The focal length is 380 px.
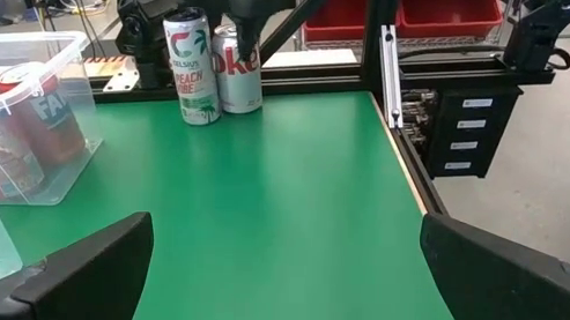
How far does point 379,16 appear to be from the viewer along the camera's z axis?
55.2 centimetres

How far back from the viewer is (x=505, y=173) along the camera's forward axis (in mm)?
1675

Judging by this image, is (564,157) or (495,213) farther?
(564,157)

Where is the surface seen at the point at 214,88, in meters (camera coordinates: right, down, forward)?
(-0.103, -0.104, 0.538)

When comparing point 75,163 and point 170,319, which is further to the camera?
point 75,163

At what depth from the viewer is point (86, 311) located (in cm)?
6.9

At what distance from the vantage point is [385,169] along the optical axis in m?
0.477

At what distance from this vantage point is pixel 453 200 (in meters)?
1.541

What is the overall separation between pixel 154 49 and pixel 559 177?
1.757 meters

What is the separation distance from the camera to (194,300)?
0.333 metres

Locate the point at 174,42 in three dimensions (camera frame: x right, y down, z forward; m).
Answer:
(-0.147, -0.155, 0.483)

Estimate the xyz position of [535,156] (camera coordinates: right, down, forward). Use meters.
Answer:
(1.129, -0.015, 1.773)

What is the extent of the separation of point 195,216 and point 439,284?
1.127 feet

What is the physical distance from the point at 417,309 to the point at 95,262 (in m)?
0.321

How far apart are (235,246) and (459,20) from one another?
8.164 ft

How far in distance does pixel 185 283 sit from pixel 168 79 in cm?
39.5

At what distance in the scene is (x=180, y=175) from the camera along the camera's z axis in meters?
0.470

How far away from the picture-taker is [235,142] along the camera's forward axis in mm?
525

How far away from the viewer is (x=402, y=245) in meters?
0.386

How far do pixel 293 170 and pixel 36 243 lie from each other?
30.3cm

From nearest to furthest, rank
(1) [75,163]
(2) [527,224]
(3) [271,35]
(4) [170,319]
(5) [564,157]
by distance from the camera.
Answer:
1. (4) [170,319]
2. (1) [75,163]
3. (3) [271,35]
4. (2) [527,224]
5. (5) [564,157]

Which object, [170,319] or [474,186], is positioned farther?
[474,186]

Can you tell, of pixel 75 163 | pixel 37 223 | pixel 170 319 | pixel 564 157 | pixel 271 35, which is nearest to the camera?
pixel 170 319
